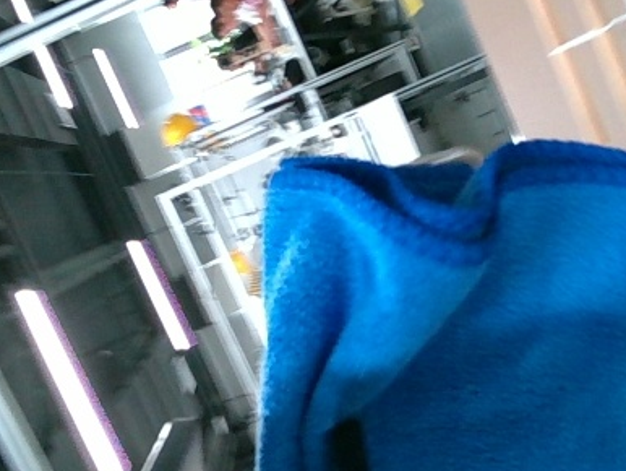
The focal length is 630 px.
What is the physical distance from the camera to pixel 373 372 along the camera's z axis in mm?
132

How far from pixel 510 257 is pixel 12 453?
1289 mm

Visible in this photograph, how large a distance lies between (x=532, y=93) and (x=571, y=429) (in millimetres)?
1030

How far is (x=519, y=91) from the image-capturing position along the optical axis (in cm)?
113.0

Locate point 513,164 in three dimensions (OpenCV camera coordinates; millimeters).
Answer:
(44, -16, 139)

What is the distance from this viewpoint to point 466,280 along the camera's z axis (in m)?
0.126

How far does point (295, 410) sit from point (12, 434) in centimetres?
125.5

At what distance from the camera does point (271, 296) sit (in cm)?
13.3

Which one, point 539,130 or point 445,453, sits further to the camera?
point 539,130

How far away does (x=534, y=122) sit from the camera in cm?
112.3

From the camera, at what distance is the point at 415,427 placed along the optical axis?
0.148 m

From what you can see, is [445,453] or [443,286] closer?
[443,286]

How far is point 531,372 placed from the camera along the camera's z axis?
14.6 cm

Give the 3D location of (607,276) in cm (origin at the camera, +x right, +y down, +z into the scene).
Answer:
(6.7, 0.9, 14.4)

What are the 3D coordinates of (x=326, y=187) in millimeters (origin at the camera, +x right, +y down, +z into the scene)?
(3, -10, 128)

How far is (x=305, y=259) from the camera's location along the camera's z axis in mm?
129

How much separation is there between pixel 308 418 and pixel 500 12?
1.075 meters

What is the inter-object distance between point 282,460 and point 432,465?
0.130 feet

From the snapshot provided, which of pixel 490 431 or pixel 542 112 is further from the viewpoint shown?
pixel 542 112

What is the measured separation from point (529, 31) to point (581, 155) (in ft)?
3.130

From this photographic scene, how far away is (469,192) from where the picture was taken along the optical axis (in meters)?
0.136

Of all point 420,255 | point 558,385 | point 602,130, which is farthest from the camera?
point 602,130

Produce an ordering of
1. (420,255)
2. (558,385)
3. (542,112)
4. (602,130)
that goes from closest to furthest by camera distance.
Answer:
1. (420,255)
2. (558,385)
3. (602,130)
4. (542,112)
